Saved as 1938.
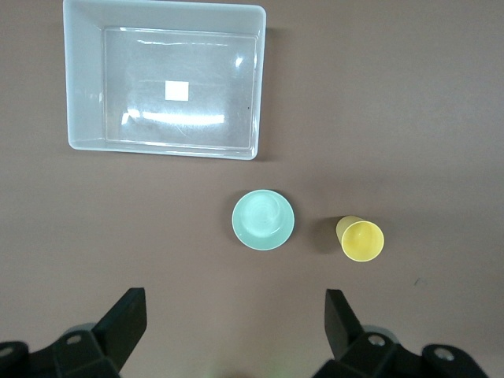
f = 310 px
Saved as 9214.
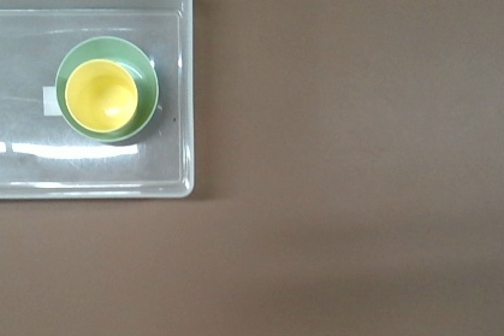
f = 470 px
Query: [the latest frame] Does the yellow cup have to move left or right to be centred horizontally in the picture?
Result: Right.
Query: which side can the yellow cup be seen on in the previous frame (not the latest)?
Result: Right.
